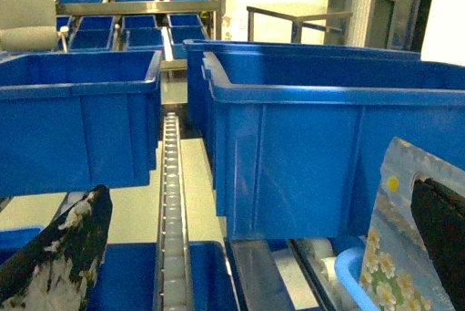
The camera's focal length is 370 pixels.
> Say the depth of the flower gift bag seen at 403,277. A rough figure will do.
282 mm
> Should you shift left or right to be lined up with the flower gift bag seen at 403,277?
right
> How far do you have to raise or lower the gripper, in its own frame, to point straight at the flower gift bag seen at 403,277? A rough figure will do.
down by 182 mm
